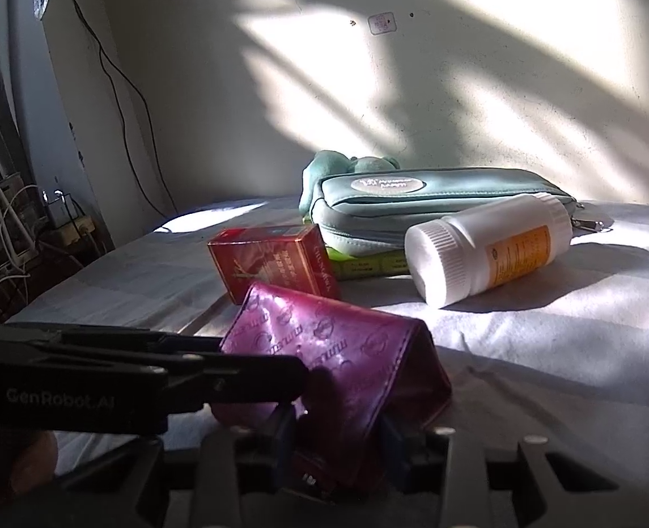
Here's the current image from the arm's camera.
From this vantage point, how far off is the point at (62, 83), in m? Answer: 0.652 meters or so.
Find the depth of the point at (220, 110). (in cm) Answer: Somewhere near 65.0 centimeters.
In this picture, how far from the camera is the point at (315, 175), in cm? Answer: 46.0 centimeters or so.
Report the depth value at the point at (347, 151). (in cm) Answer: Depth: 55.4 centimeters.
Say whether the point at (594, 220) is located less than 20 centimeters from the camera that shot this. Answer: No.
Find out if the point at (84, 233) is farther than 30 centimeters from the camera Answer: Yes.
